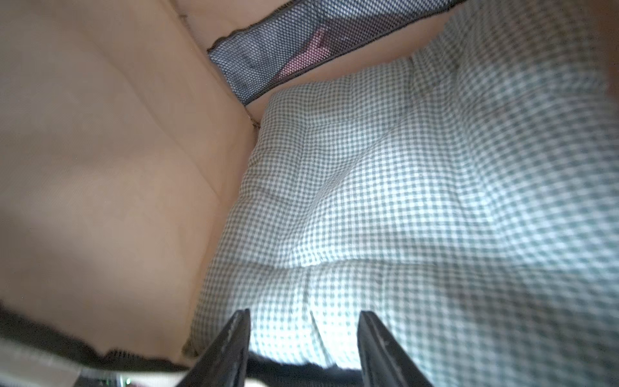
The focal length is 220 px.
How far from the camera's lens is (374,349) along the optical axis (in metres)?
0.071

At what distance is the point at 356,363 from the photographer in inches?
8.18

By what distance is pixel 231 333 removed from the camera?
79 millimetres

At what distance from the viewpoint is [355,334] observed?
0.214 metres

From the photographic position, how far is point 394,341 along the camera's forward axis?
0.236ft

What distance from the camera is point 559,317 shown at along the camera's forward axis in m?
0.165

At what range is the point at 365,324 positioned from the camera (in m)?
0.080

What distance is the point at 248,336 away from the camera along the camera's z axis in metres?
0.097
